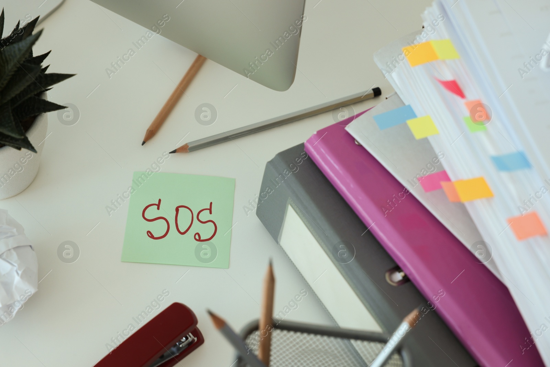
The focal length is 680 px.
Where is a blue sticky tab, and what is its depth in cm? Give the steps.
Pixel: (394, 117)
Edges: (376, 122), (414, 111)
Span in the image = √((414 - 376)² + (122 - 111)²) = 40 px
Physical span ≈ 2.5 cm
Distance from the camera = focal length · physical span / span in the image = 680 · 2.5 / 40 = 42.5 cm
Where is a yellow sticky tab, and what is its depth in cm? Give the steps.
Pixel: (473, 189)
Edges: (455, 187), (492, 191)
Span in the image = √((492 - 455)² + (191 - 187)²) = 37 px
Physical span ≈ 2.2 cm
Distance from the camera = focal length · physical span / span in the image = 680 · 2.2 / 37 = 40.4 cm
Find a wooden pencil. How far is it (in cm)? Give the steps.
Pixel: (277, 121)
Edges: (172, 151), (381, 92)
Span in the image = √((381 - 172)² + (151 - 92)²) = 217 px
Physical span ≈ 17.3 cm
Distance from the camera = focal length · physical span / span in the image = 680 · 17.3 / 217 = 54.2 cm
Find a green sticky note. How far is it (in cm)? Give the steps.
Pixel: (190, 215)
Edges: (126, 223), (232, 215)
Span in the image = √((232 - 126)² + (223 - 215)²) = 106 px
Physical span ≈ 7.6 cm
Distance from the camera = focal length · physical span / span in the image = 680 · 7.6 / 106 = 48.8 cm
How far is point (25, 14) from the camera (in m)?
0.552
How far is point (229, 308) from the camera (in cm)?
46.6
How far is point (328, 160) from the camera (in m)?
0.443
